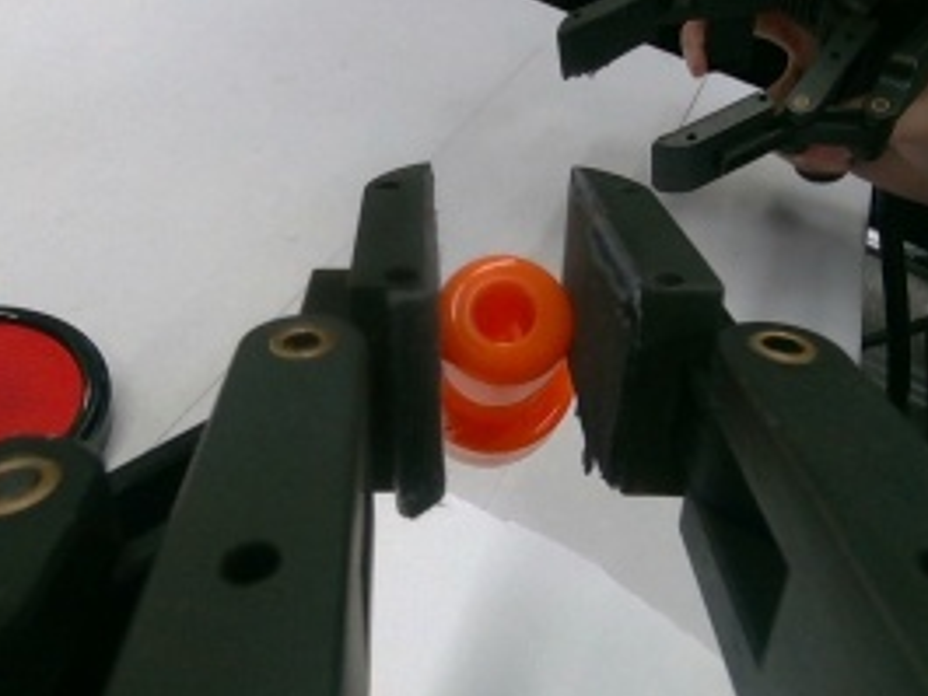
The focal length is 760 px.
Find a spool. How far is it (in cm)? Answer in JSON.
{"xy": [502, 302], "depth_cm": 10.7}
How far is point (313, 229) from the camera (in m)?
0.294
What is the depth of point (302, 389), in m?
0.070
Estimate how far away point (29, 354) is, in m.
0.215
